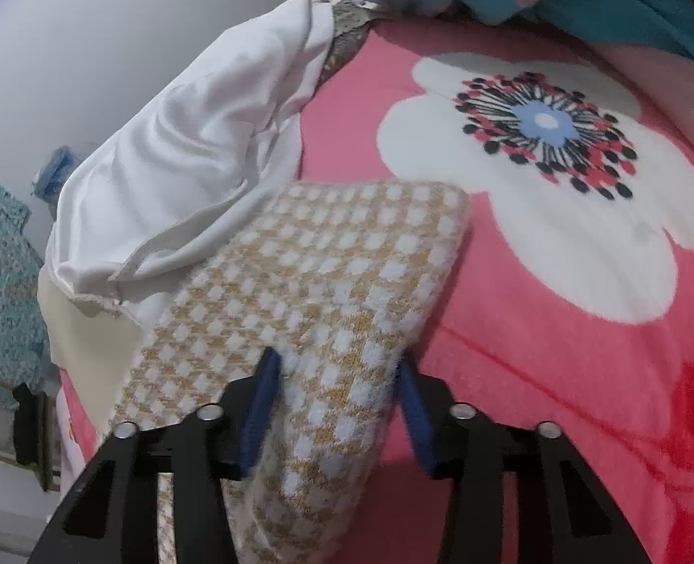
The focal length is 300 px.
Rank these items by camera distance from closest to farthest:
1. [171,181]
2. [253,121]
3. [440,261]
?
[440,261] < [171,181] < [253,121]

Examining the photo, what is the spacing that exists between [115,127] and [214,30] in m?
0.74

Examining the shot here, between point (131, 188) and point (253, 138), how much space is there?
0.10 meters

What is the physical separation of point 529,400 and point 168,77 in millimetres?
1673

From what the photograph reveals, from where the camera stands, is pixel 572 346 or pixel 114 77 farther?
pixel 114 77

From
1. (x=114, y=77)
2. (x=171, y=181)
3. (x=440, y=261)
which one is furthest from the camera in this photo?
(x=114, y=77)

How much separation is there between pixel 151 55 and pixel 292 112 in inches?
56.52

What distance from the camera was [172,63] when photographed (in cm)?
101.5

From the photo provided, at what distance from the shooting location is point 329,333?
11.2 centimetres

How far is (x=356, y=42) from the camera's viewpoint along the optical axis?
28.5cm

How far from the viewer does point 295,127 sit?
9.40 inches

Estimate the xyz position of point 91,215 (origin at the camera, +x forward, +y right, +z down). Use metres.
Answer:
(0.145, -0.168, -0.043)

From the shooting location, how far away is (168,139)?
0.17m

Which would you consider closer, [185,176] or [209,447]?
[209,447]

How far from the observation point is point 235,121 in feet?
0.66

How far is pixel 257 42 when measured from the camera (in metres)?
0.23

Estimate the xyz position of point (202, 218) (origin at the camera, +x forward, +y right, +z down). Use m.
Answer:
(0.162, -0.084, -0.037)

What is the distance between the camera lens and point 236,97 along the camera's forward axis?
20.4 cm

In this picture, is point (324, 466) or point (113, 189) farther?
point (113, 189)

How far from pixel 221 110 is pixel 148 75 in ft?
4.60

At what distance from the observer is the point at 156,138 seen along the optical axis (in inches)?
6.75

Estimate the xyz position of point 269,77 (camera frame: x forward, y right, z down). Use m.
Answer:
(0.224, -0.068, -0.184)

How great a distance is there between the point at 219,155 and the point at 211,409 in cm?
17.1
